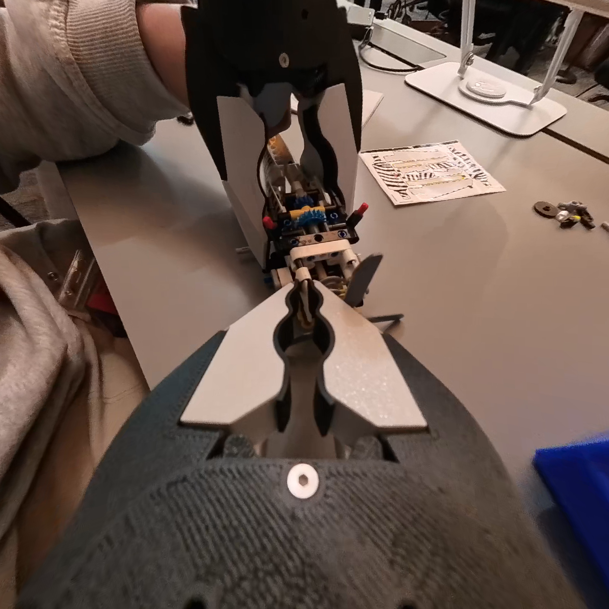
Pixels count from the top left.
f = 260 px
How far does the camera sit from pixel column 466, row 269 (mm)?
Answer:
approximately 230 mm
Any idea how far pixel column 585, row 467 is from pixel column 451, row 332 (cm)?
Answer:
approximately 10.0 cm
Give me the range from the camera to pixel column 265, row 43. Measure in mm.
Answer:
approximately 132 mm
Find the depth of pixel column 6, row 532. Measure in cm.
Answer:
approximately 17.7 cm
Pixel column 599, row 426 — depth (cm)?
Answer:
approximately 16.7 cm
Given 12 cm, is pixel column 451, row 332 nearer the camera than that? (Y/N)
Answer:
N
